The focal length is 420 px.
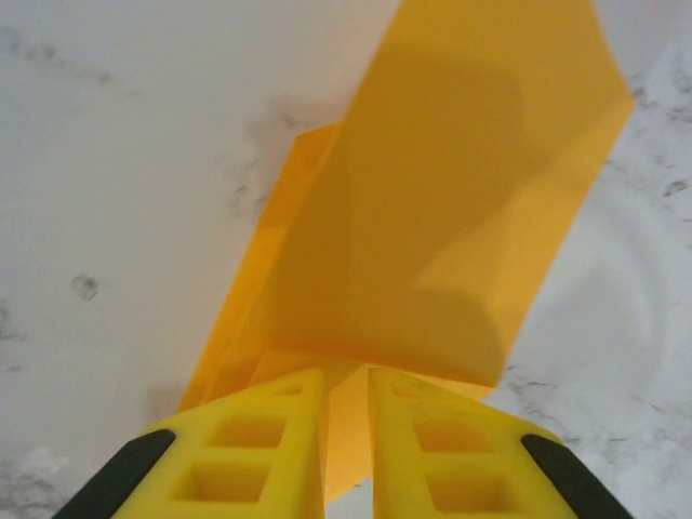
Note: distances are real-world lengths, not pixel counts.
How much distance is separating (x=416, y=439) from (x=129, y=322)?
6.5 cm

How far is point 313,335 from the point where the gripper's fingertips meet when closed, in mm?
15

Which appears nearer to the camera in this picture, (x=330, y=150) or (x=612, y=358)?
(x=330, y=150)

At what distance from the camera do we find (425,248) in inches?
4.16

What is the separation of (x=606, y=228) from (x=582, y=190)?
1.00 inches

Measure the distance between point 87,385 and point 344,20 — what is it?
0.100 metres

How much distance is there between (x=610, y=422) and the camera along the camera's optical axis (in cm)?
17.2

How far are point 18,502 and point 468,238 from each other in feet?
0.385

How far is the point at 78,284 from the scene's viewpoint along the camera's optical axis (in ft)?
0.279

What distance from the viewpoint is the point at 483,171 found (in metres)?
0.109

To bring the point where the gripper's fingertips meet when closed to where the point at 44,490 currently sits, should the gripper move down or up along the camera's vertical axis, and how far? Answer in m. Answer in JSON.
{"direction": "down", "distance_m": 0.019}

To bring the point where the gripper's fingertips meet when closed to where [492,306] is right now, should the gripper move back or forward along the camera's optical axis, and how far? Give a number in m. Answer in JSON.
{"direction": "forward", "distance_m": 0.032}

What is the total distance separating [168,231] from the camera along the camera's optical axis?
0.090 metres

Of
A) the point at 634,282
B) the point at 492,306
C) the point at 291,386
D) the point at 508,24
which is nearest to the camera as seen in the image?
the point at 291,386

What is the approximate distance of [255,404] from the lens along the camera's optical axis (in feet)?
0.236

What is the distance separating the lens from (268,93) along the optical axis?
0.310ft

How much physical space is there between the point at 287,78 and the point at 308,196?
0.092 feet

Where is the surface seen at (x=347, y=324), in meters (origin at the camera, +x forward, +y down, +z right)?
(0.100, 0.016, 0.001)

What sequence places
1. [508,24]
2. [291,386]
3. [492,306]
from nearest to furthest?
[291,386]
[508,24]
[492,306]

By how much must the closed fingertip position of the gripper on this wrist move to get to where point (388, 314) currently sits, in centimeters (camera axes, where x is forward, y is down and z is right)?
(1.0, -1.6, 1.0)

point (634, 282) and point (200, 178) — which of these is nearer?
point (200, 178)

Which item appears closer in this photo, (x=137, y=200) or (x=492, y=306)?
(x=137, y=200)

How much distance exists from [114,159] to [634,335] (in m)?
0.191

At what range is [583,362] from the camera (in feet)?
0.519

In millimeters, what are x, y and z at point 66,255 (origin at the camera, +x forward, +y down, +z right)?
(83, 0, -55)

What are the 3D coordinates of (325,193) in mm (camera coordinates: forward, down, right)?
(93, -14, -4)

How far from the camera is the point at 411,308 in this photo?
10.8 centimetres
